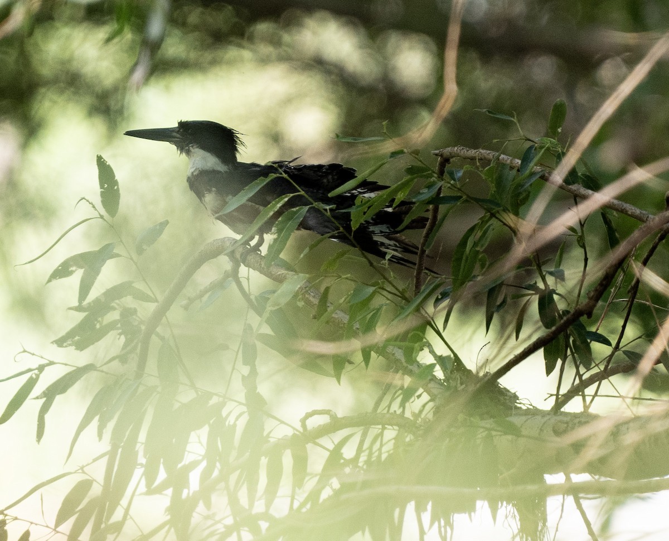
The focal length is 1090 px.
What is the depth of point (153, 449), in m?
0.811
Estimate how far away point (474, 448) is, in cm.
77.2
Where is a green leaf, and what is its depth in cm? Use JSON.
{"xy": [124, 468], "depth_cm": 83.3}
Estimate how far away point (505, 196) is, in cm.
75.9
